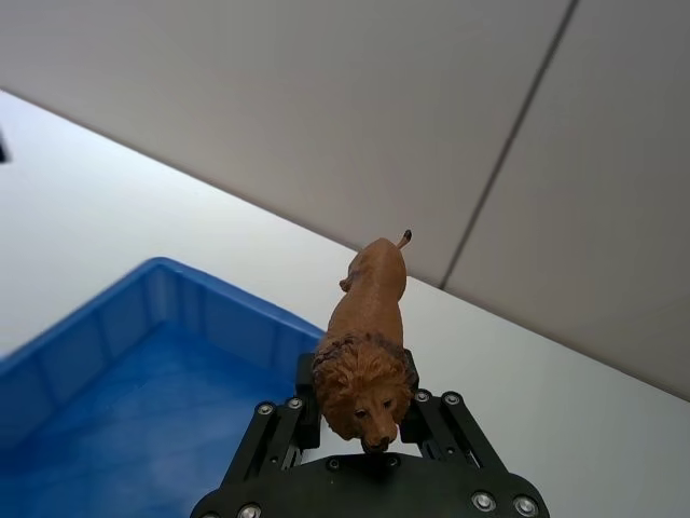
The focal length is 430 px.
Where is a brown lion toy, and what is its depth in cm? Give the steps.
Pixel: (371, 325)
Opposite edges: (320, 343), (402, 340)
Size in the image = sqrt((402 - 320)^2 + (343 - 340)^2) = 82 px
Physical size ≈ 2.8 cm
Distance = focal length * physical size / size in the image = 430 * 2.8 / 82 = 14.7 cm
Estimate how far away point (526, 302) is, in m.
0.49
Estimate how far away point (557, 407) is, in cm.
41.8
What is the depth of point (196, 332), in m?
0.38
